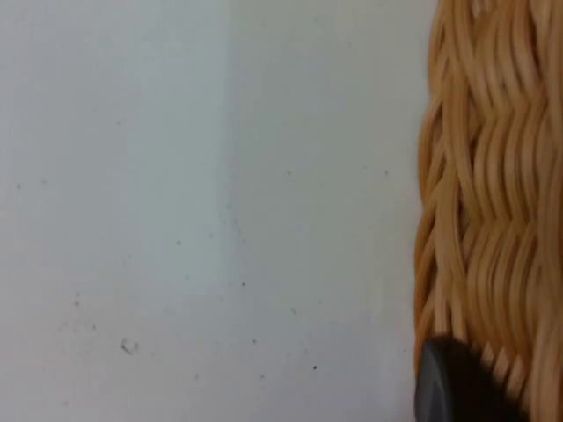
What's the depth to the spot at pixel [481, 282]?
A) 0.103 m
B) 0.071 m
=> A)
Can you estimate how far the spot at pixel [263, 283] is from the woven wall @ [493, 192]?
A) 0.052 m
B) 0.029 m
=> A)
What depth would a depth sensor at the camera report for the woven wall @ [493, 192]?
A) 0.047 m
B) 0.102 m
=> B)
